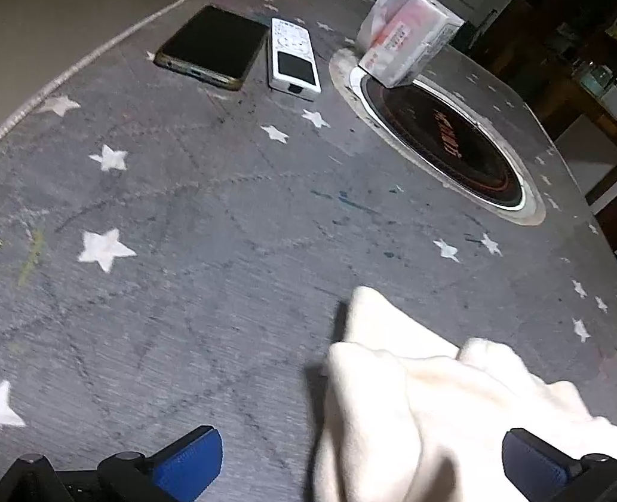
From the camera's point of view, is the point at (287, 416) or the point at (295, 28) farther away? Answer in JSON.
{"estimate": "point at (295, 28)"}
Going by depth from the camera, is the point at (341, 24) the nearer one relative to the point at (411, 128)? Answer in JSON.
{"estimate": false}
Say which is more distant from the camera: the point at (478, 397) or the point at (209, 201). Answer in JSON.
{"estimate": "point at (209, 201)"}
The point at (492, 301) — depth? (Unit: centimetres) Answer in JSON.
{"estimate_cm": 30.4}
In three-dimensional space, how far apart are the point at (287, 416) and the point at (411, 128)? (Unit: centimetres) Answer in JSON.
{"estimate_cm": 36.9}
